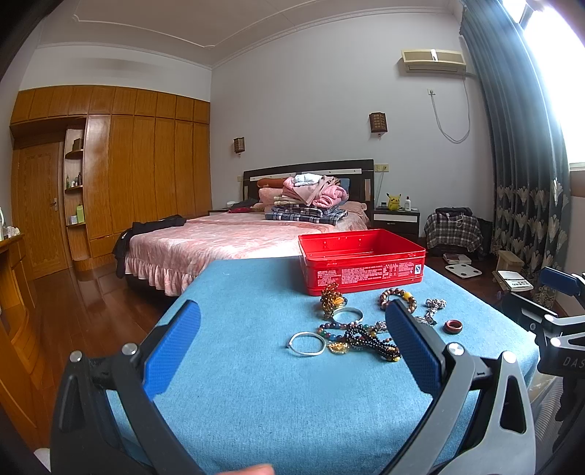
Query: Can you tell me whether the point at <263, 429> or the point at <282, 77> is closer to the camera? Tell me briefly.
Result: Going with the point at <263, 429>.
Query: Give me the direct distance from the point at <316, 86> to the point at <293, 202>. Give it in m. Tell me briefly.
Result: About 1.98 m apart.
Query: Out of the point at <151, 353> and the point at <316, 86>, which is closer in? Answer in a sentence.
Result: I'd say the point at <151, 353>.
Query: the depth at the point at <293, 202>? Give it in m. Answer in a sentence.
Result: The point at <293, 202> sits about 1.70 m away.
